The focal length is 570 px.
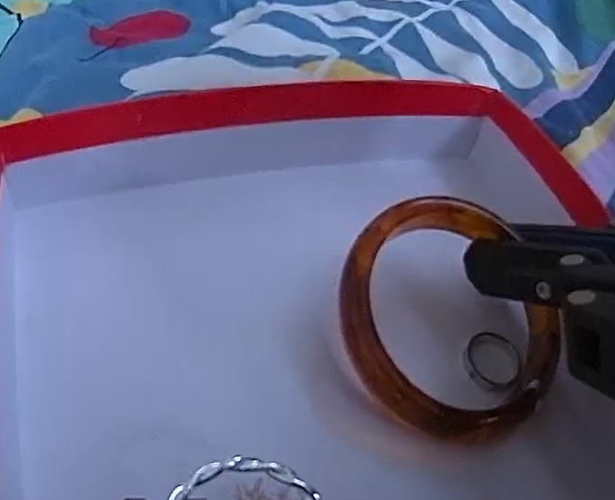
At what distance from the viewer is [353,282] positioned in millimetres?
166

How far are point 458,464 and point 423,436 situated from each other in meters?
0.013

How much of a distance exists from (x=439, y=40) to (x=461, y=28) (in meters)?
0.038

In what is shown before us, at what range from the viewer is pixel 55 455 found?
0.133 metres

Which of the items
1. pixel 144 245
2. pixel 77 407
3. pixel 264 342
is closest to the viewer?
pixel 77 407

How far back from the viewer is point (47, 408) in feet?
0.468

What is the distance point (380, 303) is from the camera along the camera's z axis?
0.188 metres

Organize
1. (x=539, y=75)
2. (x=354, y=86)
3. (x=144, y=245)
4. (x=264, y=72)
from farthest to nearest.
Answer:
(x=539, y=75) → (x=264, y=72) → (x=354, y=86) → (x=144, y=245)

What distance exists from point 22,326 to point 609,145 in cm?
29.5

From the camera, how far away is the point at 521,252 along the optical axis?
0.536 ft

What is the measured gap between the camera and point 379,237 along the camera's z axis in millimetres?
173

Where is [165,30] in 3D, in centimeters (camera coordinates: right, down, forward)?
(-7.9, -13.9, 32.6)

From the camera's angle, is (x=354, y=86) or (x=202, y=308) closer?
(x=202, y=308)

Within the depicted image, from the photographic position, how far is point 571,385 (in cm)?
17.8

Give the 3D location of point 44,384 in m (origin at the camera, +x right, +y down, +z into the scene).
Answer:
(-0.076, 0.038, 0.148)

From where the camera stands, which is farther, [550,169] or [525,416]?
[550,169]

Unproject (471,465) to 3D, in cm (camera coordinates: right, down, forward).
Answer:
(5.0, 5.9, 15.1)

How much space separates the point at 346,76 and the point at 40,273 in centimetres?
17.5

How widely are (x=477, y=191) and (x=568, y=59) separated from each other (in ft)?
0.668

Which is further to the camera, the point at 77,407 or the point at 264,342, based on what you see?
the point at 264,342

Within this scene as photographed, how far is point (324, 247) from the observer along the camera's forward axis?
0.202m

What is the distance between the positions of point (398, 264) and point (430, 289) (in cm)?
1.5

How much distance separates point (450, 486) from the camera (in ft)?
0.479
